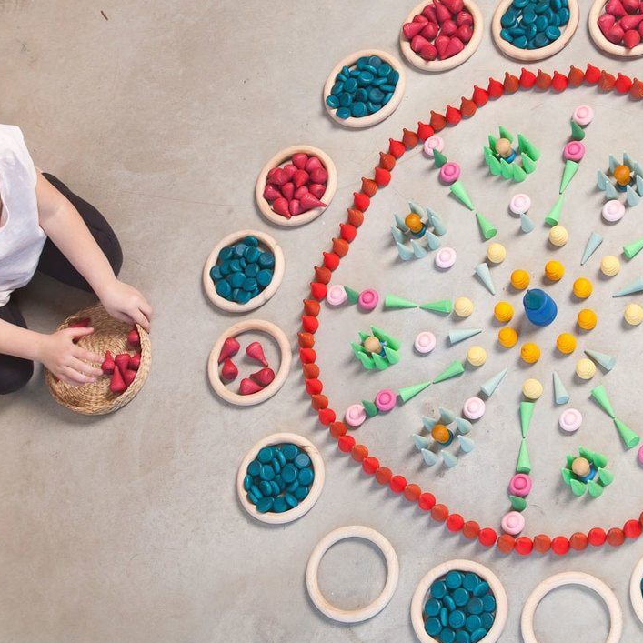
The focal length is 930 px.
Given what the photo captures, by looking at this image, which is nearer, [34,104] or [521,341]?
[521,341]

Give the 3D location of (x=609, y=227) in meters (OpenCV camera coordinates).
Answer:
(0.48, -0.16, 1.53)

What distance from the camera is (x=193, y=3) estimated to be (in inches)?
76.4

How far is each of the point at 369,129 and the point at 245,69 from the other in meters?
0.30

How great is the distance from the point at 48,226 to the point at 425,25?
767mm

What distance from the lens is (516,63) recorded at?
1.69 m

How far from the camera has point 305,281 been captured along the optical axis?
166 centimetres

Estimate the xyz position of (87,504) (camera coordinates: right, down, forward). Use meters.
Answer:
(-0.40, 0.32, 1.62)

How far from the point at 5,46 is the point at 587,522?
153 cm

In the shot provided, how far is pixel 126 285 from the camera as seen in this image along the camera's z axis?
1.66 meters

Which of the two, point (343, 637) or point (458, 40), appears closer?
point (343, 637)

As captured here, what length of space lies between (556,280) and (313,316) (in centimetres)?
42

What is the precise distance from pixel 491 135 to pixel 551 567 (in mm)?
747

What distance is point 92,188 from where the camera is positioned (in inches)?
72.4

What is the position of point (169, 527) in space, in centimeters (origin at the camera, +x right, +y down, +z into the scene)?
(-26, 35, 156)

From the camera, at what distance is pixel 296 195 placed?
1.69 m

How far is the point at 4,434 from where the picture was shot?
171cm

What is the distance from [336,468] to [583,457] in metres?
0.40

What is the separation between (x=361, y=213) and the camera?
1656 mm

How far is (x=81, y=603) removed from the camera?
5.11ft

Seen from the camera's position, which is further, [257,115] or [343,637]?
[257,115]
